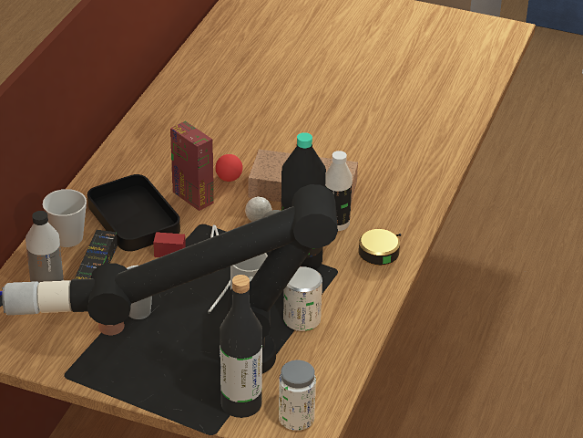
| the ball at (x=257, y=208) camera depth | 3.23 m |
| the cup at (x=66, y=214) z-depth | 3.13 m |
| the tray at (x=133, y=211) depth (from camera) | 3.29 m |
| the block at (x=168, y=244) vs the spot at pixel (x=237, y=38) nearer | The block at (x=168, y=244) |
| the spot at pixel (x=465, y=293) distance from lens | 4.17 m |
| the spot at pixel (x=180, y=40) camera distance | 3.95 m |
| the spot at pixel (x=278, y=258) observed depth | 2.76 m |
